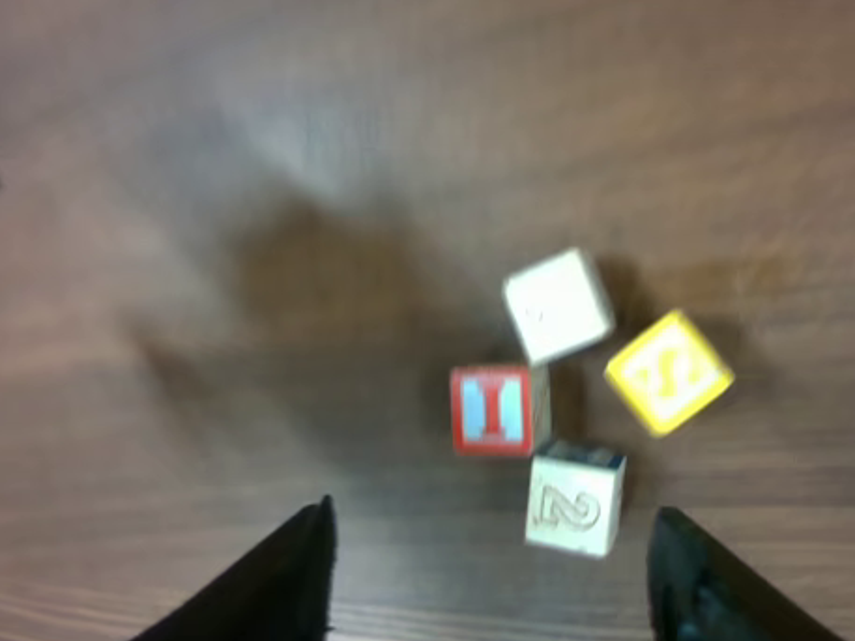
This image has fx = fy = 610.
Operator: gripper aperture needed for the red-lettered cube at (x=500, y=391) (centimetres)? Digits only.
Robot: 3.6
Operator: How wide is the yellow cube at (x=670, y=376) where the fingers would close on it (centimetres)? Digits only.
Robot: 3.2
